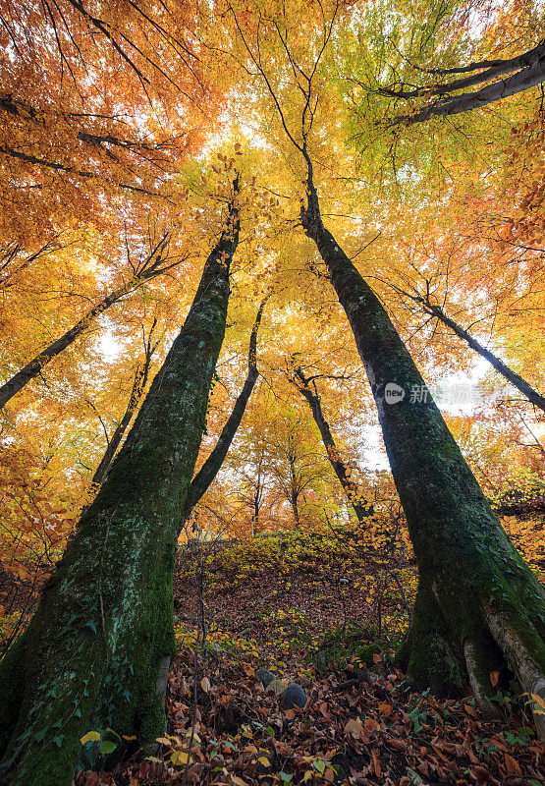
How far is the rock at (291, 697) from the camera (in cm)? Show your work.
Edge pixels: (280, 698), (306, 698)
Actual span ≈ 21.9 cm
Apparent span = 306 - 280 = 26 px
Focal length ≈ 290 px
Distance = focal length * actual span / apparent span = 290 * 21.9 / 26 = 244.3 cm
